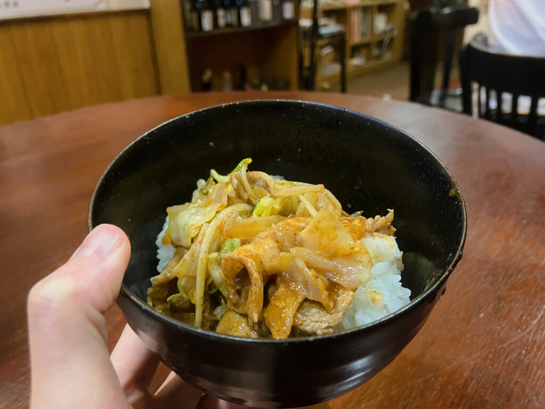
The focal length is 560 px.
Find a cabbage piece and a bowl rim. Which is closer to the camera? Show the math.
Cabbage piece: at (337, 267), depth: about 19.6 cm
Bowl rim: at (299, 339), depth: about 14.7 cm
Depths: 14.7 < 19.6
Closer: bowl rim
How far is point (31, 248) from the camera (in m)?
0.288
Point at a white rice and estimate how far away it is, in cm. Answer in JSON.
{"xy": [364, 292], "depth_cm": 20.4}
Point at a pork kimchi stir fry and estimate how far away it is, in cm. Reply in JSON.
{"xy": [263, 256], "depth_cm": 19.2}
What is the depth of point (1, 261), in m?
0.280
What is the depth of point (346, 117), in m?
0.241
